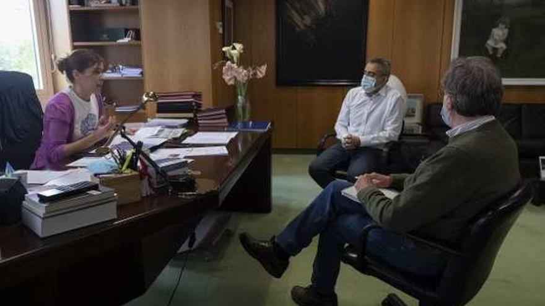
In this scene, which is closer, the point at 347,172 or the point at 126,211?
the point at 126,211

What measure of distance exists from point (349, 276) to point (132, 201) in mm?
1369

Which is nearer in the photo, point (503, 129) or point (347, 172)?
point (503, 129)

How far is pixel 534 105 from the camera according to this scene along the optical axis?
14.2 feet

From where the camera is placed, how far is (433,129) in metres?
4.48

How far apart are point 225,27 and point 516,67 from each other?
3.02m

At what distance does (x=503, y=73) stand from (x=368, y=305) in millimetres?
3485

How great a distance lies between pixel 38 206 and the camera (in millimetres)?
1081

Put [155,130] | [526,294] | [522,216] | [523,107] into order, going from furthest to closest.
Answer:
[523,107], [522,216], [155,130], [526,294]

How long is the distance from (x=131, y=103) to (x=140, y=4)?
1066 mm

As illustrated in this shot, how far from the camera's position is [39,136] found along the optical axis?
8.07 ft

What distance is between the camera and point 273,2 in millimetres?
4754

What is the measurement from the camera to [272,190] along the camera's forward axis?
12.3 ft

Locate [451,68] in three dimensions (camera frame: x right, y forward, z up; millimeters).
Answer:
(603, 1460, 286)

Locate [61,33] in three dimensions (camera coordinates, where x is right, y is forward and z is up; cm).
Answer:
(-202, 412, 114)

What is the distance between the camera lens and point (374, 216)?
1513mm

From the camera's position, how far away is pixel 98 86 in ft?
8.00

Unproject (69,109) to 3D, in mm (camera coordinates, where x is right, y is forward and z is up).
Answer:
(-1052, 2242, 228)

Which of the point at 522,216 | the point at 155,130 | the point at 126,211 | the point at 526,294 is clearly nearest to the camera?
the point at 126,211

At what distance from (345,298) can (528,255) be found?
126 cm

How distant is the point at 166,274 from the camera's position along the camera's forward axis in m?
2.30

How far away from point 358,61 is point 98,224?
13.2 ft

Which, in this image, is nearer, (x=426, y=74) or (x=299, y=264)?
(x=299, y=264)
